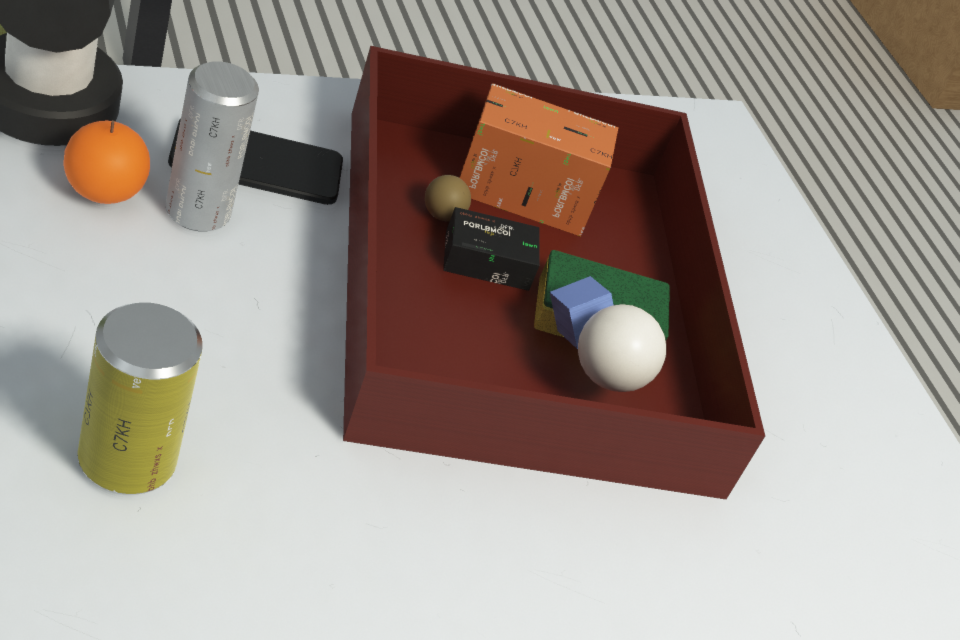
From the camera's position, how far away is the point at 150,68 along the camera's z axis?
1334 mm

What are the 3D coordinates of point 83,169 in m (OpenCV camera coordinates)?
(-0.304, -0.116, 1.150)

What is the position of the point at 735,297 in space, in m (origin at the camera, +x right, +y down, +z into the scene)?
(0.228, -0.020, 1.334)

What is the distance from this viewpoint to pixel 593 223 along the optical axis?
53.09 inches

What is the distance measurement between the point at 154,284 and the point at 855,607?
0.579 meters

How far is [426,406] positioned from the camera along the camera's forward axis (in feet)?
3.482

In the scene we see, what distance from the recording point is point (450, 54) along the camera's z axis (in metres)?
2.952

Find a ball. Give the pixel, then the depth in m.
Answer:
[622, 348], 1.108 m

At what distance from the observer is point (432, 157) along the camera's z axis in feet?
4.434

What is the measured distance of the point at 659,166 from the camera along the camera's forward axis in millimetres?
1417

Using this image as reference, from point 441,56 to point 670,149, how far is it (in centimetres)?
160.4

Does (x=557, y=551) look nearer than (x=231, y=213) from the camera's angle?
Yes

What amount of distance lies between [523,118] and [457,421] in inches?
13.09

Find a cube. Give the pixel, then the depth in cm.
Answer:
(578, 306), 115.2 cm

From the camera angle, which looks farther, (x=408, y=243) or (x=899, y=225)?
(x=899, y=225)

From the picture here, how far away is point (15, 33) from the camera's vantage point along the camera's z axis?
1.154 m

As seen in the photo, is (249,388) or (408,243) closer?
(249,388)

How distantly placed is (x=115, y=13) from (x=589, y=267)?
174.9 centimetres

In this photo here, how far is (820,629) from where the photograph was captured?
1.082m
